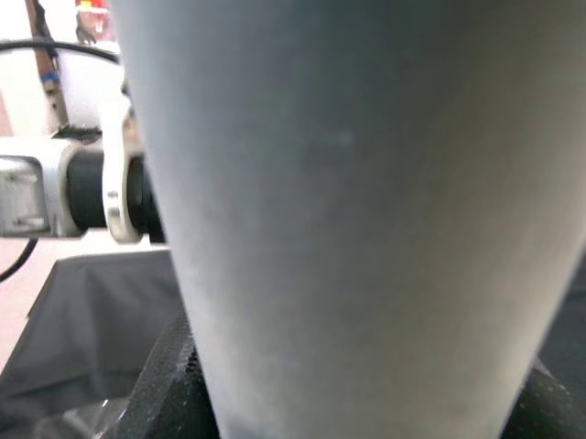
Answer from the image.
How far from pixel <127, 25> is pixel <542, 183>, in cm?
4.9cm or so.
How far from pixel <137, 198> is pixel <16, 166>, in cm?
5.9cm or so.
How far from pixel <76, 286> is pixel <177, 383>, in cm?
39.0cm or so.
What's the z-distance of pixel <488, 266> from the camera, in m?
It's 0.045m away.
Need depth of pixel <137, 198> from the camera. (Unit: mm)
204mm.
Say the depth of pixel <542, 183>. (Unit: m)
Roughly 0.041m.
